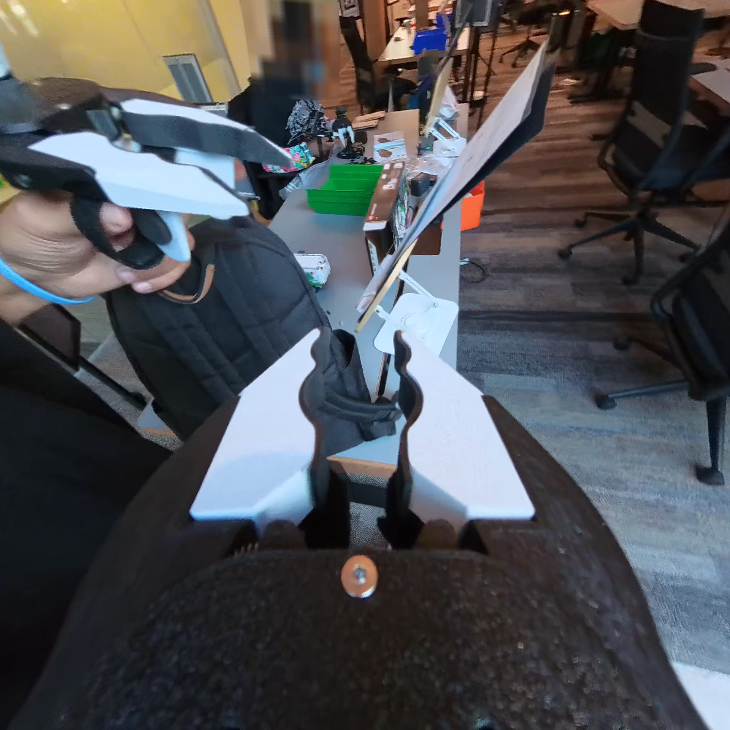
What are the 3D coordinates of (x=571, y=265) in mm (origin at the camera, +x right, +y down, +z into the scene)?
(1297, -622, 1923)

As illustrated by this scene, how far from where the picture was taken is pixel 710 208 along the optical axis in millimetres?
2064

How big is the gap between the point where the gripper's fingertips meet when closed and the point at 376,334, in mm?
664

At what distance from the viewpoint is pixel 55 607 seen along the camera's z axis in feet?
0.586

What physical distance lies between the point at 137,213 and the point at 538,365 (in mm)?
1700

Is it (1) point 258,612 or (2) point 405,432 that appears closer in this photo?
(1) point 258,612

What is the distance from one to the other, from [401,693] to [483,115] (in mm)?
4842

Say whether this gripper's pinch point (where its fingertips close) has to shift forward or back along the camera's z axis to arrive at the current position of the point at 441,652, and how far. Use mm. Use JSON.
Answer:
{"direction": "back", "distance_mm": 110}

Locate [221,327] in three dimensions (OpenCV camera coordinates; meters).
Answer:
(-0.185, -0.048, 0.393)

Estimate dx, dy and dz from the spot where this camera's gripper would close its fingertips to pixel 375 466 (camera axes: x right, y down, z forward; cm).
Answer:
(2.1, 22.1, 46.6)

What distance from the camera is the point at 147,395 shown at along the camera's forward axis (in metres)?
1.734

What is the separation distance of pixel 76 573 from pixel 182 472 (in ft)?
0.704

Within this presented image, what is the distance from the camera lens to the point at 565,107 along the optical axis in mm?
3423

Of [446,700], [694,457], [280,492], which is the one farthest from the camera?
[694,457]

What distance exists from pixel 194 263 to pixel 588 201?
293.3cm

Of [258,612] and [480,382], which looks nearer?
[258,612]

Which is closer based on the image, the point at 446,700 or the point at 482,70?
the point at 446,700

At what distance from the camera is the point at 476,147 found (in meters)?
0.461

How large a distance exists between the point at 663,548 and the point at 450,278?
1.176m

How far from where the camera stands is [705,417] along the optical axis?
1.279 metres

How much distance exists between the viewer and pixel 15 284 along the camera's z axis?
0.692 feet

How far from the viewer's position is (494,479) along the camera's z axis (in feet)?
0.227

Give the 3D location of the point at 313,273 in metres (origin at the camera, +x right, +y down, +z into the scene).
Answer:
(-0.149, -0.266, 0.888)

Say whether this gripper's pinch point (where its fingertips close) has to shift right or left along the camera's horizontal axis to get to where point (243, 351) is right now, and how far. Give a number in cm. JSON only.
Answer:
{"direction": "left", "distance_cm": 16.4}

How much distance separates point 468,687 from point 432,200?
0.632m

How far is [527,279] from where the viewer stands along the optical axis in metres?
1.912

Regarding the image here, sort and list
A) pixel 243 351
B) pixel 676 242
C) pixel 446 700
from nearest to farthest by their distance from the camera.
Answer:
pixel 446 700 < pixel 243 351 < pixel 676 242
